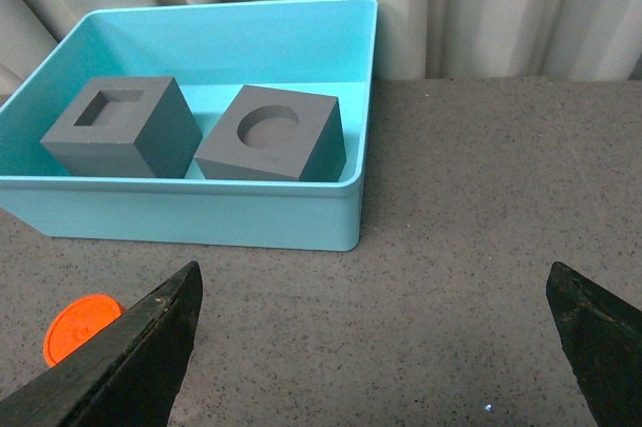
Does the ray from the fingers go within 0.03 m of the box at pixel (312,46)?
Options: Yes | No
No
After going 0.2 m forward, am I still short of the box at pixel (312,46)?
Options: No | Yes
Yes
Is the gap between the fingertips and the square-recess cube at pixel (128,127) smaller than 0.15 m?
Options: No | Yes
No
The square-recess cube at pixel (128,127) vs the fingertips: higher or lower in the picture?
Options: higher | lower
higher
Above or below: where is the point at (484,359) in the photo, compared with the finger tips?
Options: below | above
below
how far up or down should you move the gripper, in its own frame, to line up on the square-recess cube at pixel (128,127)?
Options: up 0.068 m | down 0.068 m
down 0.068 m
